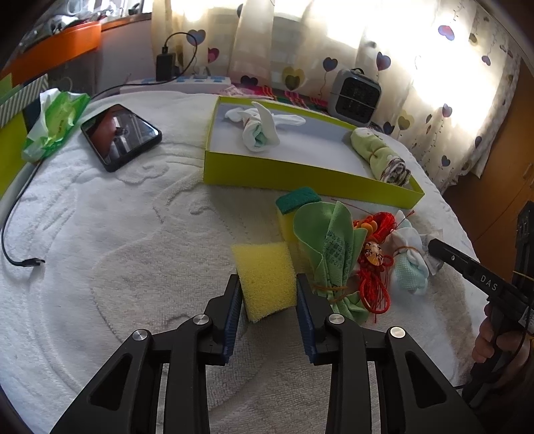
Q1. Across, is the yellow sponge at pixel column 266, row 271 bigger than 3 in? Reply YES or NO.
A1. NO

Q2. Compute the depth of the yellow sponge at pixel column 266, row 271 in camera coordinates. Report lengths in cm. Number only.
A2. 10.9

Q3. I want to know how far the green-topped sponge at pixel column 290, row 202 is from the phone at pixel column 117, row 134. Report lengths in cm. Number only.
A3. 22.3

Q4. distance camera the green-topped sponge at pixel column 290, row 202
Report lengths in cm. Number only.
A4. 13.6

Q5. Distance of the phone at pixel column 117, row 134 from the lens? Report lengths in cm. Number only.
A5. 18.3

